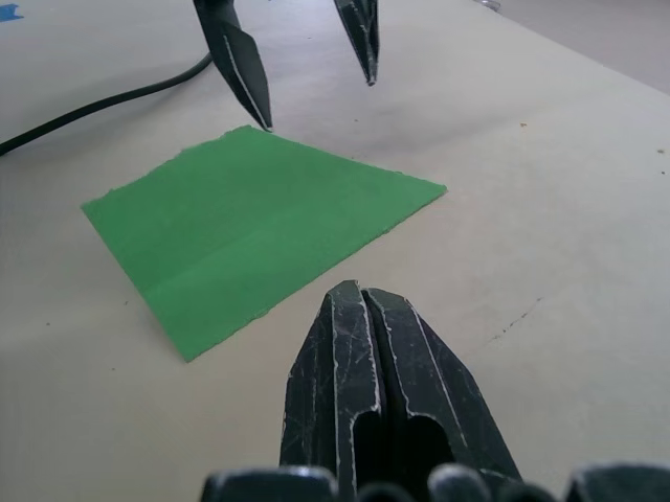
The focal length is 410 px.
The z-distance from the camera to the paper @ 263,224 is 185 mm.
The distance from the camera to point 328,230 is 187 mm.
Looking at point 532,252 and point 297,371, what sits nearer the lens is point 297,371.
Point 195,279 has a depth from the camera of 157 mm.
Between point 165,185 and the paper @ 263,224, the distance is 66 mm.
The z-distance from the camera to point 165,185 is 212 mm.
